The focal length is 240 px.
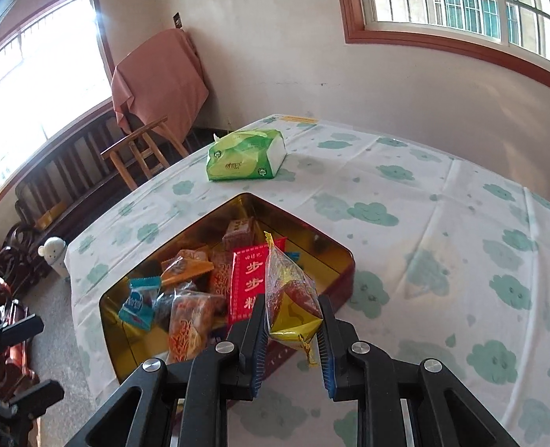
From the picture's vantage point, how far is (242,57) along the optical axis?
1504mm

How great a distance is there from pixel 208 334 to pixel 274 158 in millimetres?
318

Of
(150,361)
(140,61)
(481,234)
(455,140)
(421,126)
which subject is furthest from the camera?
(140,61)

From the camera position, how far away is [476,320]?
16.2 centimetres

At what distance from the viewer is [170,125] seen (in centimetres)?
192.8

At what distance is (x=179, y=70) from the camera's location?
5.846 ft

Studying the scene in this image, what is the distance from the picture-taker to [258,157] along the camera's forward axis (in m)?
0.393

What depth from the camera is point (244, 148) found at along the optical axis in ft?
1.338

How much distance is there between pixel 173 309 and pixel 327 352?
6.72 inches

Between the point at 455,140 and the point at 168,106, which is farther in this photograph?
the point at 168,106

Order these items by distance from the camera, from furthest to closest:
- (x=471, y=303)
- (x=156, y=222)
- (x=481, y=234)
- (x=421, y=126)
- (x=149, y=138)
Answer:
(x=149, y=138) → (x=421, y=126) → (x=156, y=222) → (x=481, y=234) → (x=471, y=303)

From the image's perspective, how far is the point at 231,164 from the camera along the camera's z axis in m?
0.416

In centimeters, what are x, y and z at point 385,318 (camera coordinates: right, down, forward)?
(10.3, 8.8, 19.7)

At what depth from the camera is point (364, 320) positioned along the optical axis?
20.1cm

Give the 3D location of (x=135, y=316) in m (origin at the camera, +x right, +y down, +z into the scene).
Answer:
(-0.135, 0.086, 0.191)

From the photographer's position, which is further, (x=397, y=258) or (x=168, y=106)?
(x=168, y=106)

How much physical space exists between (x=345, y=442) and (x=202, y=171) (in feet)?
1.713

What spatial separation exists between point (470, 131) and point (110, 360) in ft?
4.275

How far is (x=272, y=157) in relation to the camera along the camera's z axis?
0.411 m

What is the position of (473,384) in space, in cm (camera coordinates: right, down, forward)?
(17.1, 13.8, 12.0)

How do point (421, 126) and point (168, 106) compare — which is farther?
point (168, 106)

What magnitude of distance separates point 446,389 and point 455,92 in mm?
1139

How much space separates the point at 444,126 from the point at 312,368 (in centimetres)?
112.8
